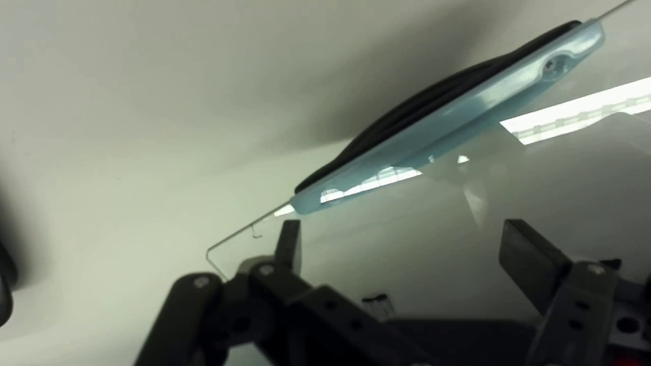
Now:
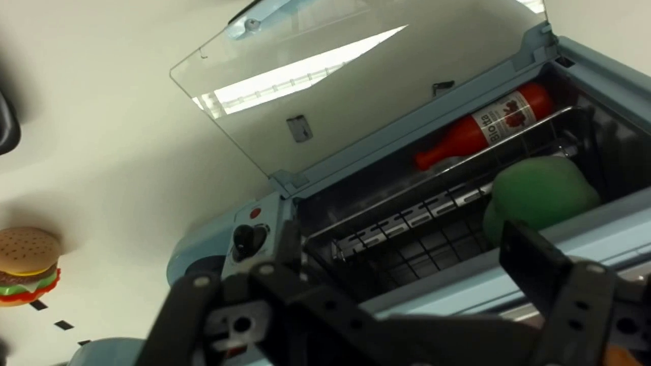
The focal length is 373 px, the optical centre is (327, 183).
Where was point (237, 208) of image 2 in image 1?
out of view
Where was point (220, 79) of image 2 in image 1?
hidden
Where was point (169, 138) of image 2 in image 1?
hidden
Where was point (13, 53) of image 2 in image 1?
[27, 209]
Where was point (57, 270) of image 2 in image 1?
out of view
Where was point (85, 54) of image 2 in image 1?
[111, 213]
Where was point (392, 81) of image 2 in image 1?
hidden
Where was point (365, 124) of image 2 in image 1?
[474, 310]
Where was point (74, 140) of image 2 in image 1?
[84, 309]
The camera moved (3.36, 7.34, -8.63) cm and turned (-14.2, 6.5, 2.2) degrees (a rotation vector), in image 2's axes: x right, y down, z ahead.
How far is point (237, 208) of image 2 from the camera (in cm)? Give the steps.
In image 1: out of view, so can't triangulate
Depth ≈ 39.4 cm
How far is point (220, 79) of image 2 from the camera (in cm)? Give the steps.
In image 1: hidden, so can't triangulate
Depth ≈ 32.5 cm
